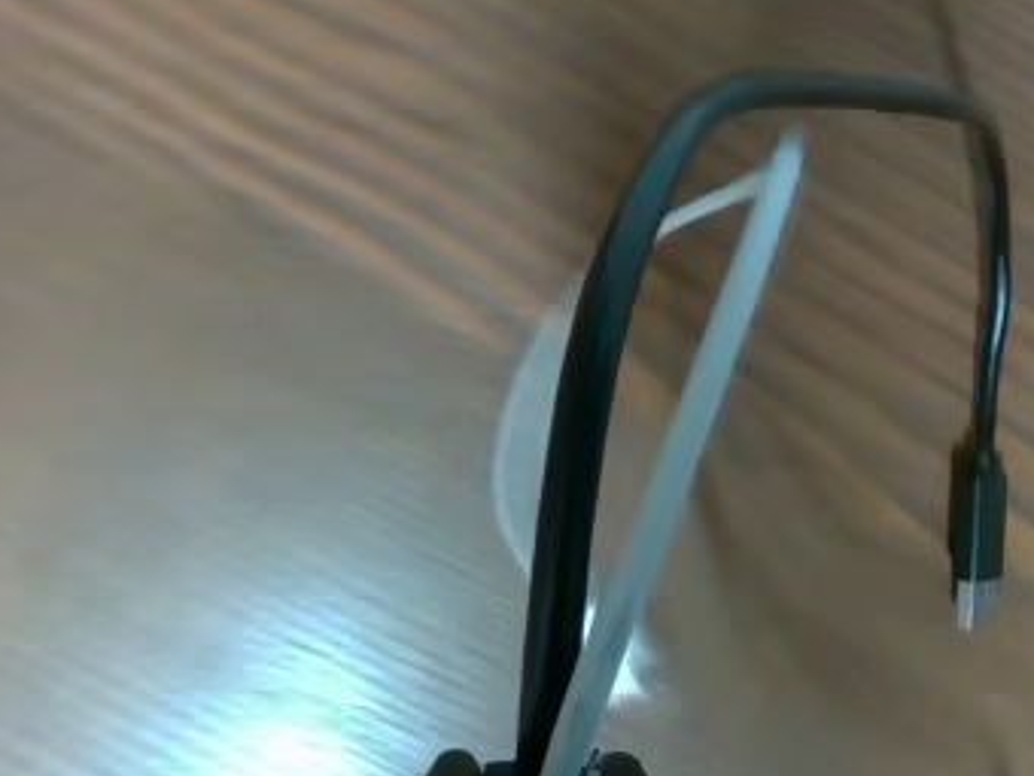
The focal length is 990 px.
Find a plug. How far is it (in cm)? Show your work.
Position in the image: (977, 479)
Edges: (977, 442), (977, 622)
Size in the image = 622 - 442 = 180 px
Actual size ~ 4.7 cm
Distance from the camera = focal length * actual size / size in the image = 990 * 4.7 / 180 = 25.9 cm
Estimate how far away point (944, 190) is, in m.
0.249
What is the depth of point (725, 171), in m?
0.247
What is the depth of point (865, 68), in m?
0.246
